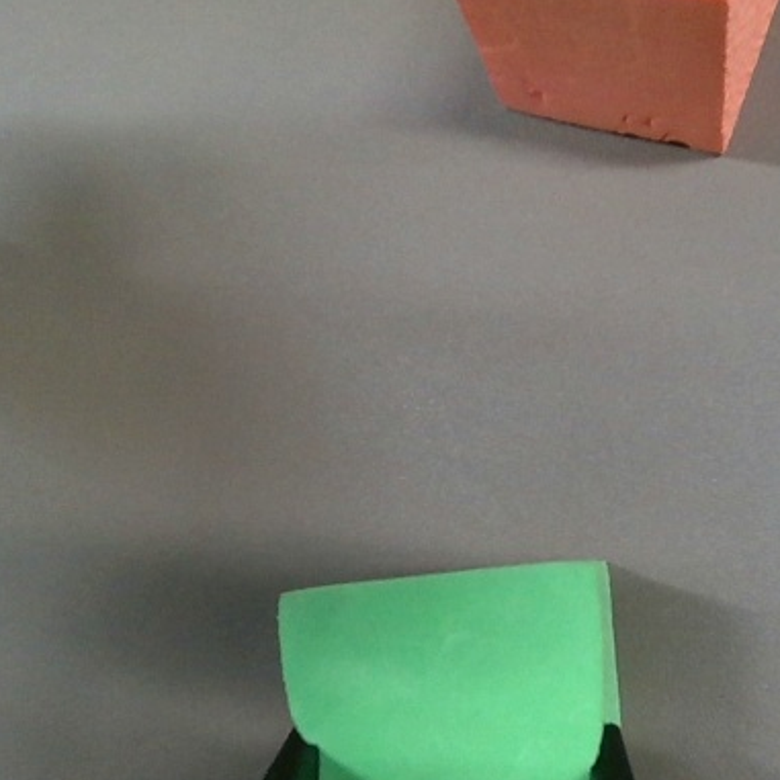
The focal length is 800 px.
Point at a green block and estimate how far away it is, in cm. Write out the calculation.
Location: (455, 695)
Endpoints: (321, 762), (599, 740)
Apparent size = sqrt((599 - 321)^2 + (762 - 740)^2) = 279 px
Real size ≈ 4.9 cm
Distance from the camera = focal length * real size / apparent size = 800 * 4.9 / 279 = 14.1 cm
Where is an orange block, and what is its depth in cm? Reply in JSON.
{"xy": [652, 60], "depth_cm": 16.6}
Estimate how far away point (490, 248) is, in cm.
21.1
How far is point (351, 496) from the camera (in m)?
0.215
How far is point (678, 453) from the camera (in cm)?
19.3
